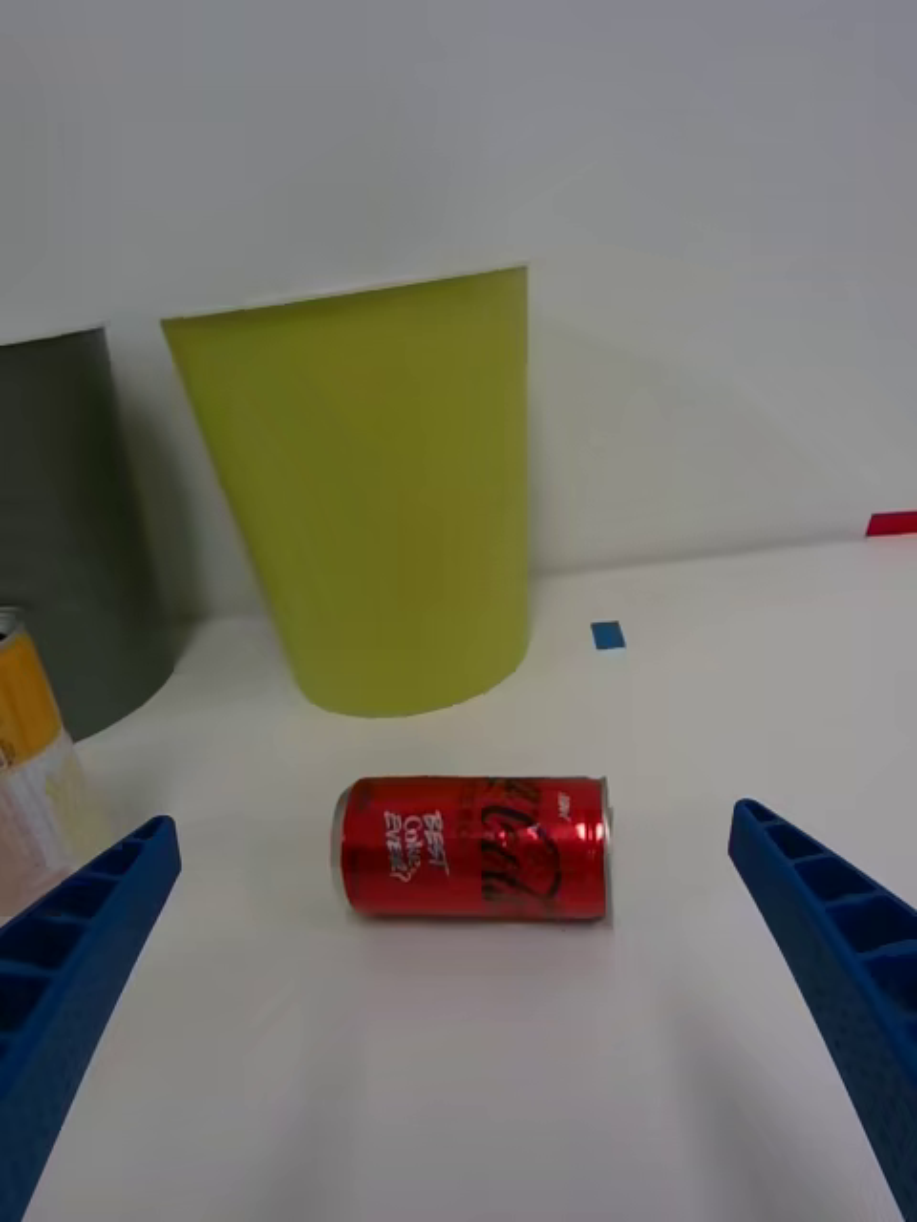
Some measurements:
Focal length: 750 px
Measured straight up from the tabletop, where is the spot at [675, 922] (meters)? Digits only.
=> 0.000
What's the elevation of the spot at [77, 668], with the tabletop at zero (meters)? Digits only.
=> 0.046
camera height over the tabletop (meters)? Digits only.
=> 0.240
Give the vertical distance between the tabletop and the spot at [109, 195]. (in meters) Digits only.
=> 0.298
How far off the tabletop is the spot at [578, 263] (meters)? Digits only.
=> 0.220
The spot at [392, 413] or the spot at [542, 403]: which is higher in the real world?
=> spot at [392, 413]
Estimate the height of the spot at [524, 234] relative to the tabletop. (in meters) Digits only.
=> 0.241
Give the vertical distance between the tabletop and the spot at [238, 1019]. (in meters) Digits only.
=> 0.000
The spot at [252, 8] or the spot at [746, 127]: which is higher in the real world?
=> spot at [252, 8]
